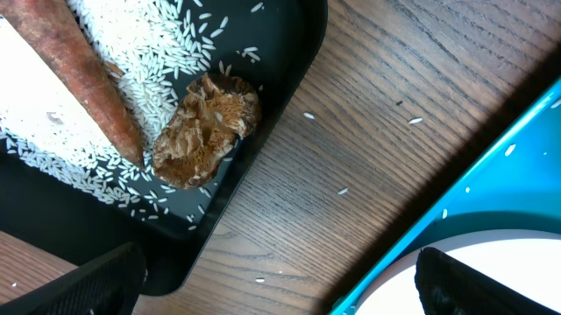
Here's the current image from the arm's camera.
Q1. Check whether the sausage located at (41, 20) lies right of the TCP.
A1. no

Q2. From the tips of the fingers, how far is it to the teal tray located at (503, 196)? In centimetres, please. A rough figure will do.
A2. about 14 cm

Q3. How far in the gripper's pointing direction does the black tray located at (55, 217) lie beyond the fingertips? In centimetres, please. A rough figure will do.
A3. about 7 cm

